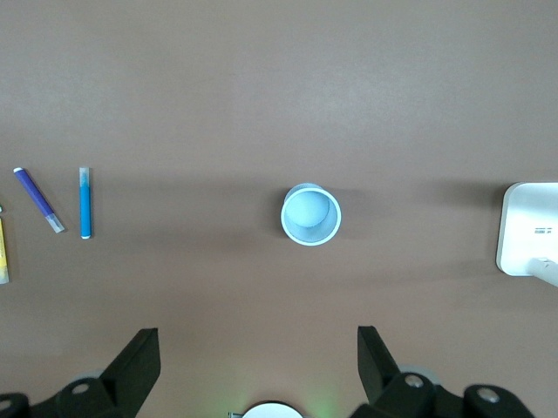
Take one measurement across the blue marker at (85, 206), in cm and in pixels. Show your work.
Real span ≈ 13.0 cm
Opposite edges: (84, 167), (86, 238)
Span in pixels = sqrt((86 - 84)^2 + (238 - 167)^2) = 71 px
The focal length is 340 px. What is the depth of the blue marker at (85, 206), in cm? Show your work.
Distance from the camera = focal length * real span / span in pixels = 340 * 13.0 / 71 = 62.3 cm
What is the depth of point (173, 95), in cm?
56.7
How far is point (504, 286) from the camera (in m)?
0.622
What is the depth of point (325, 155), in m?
0.581
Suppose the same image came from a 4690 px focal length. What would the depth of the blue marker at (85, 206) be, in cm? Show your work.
Distance from the camera = focal length * real span / span in pixels = 4690 * 13.0 / 71 = 858.7 cm
